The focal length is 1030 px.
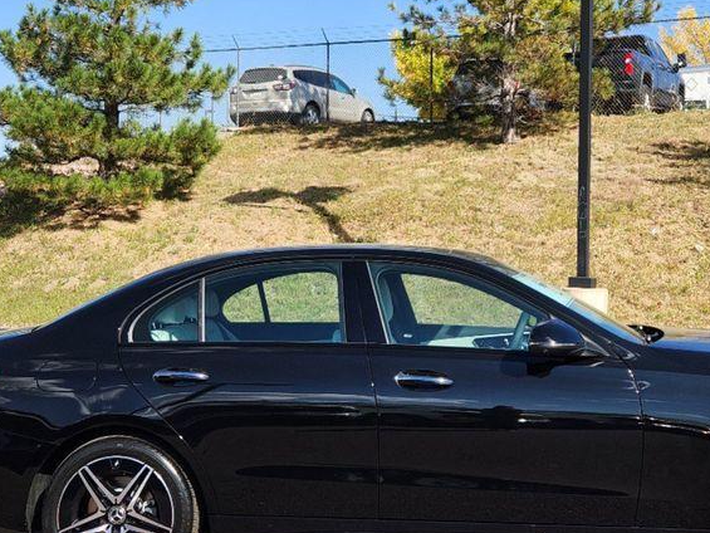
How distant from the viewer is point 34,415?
4605 mm

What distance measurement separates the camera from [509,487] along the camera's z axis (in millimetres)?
4371

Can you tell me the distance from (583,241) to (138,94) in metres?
10.4

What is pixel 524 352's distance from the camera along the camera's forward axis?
4.44 meters

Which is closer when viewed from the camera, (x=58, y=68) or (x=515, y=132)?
(x=58, y=68)

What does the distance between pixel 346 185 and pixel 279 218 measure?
7.80 feet

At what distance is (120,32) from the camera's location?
61.6 feet

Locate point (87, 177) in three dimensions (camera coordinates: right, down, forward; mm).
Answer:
(-5031, -1678, 19652)

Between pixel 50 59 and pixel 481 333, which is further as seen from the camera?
pixel 50 59

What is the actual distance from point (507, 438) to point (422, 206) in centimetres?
1454

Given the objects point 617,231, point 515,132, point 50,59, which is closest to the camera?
point 617,231

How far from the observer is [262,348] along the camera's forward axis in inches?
182

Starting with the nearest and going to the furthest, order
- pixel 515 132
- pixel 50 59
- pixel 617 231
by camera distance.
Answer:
pixel 617 231 < pixel 50 59 < pixel 515 132

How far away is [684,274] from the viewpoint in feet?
47.7

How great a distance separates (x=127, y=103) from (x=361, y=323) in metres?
15.9

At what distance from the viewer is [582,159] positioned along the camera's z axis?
38.3 feet

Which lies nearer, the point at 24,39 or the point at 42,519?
the point at 42,519

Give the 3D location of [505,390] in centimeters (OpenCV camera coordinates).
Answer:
(64, 53, 438)

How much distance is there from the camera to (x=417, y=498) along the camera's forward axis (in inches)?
174

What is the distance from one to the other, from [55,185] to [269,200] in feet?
12.9

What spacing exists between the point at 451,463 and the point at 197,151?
53.1 ft

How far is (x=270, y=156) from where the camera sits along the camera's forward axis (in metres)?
24.6

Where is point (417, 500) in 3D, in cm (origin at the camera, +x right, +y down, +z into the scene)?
(27, 100, 443)
